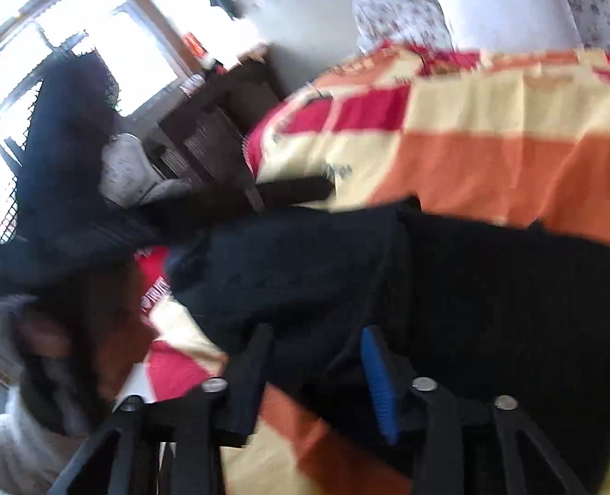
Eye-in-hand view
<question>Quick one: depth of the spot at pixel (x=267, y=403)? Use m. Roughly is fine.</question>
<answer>Estimated at 0.16 m.</answer>
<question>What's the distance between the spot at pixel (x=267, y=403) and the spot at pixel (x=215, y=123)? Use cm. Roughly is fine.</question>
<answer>That's roughly 264 cm.</answer>
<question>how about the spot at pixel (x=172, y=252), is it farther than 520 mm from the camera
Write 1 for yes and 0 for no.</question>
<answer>0</answer>
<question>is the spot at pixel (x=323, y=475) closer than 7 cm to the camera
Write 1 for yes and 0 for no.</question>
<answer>0</answer>
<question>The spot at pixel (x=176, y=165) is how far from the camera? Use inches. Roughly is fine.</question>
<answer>That's 84 in.</answer>
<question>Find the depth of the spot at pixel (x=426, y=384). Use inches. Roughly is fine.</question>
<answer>3 in or so.</answer>
